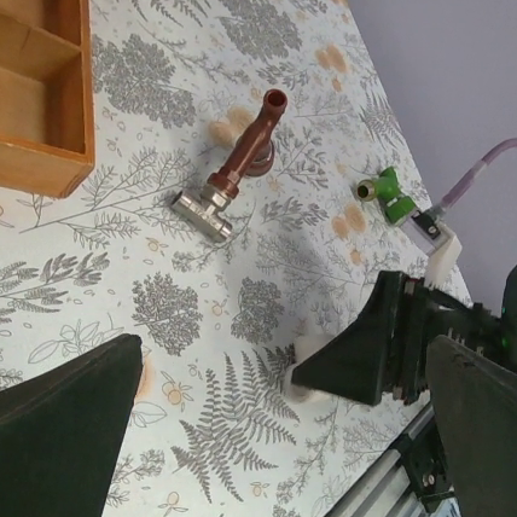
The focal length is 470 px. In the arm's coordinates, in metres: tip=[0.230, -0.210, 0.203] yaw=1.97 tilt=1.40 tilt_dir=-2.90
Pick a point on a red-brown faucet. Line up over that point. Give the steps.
Red-brown faucet: pixel (250, 158)
Where the gripper would land: (53, 421)
Offset right in the image ≈ 0.092 m
Offset up in the image ≈ 0.220 m
Image right, in the arm's axes = (cos(yaw), sin(yaw)) = (cos(1.97), sin(1.97)) = (-0.389, 0.921)
Image up, in the arm's axes = (-sin(yaw), cos(yaw)) = (-0.921, -0.389)
Move = offset right · image right + offset up · image up = 0.092 · (-0.389, 0.921) + 0.220 · (-0.921, -0.389) = (-0.238, -0.001) m
Target = tip + move = (0.230, -0.210) + (-0.238, -0.001) = (-0.008, -0.211) m
Distance to move = √((-0.238)² + (-0.001)²) = 0.238 m
Lined up before the move (within 0.02 m)? 0.238 ≥ 0.02, so no
